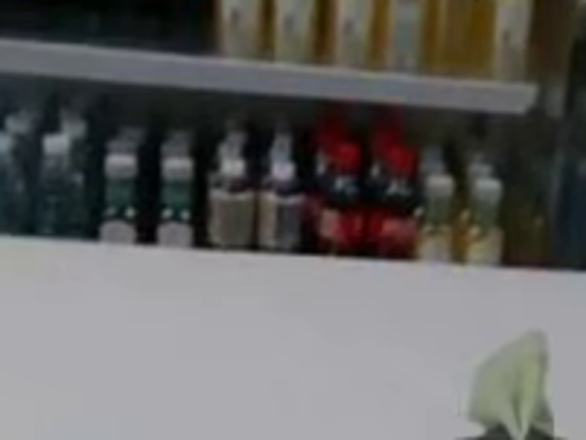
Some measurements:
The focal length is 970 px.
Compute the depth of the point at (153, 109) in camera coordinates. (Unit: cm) About 155.3 cm from the camera.
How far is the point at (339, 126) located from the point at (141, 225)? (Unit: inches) Around 12.7 in.
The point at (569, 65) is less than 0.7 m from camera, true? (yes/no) No.
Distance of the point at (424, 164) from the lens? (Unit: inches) The point at (424, 164) sits about 55.6 in away.
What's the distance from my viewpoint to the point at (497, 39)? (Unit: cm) Close to 128.6 cm.
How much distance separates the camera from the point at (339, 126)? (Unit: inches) It's about 57.3 in away.
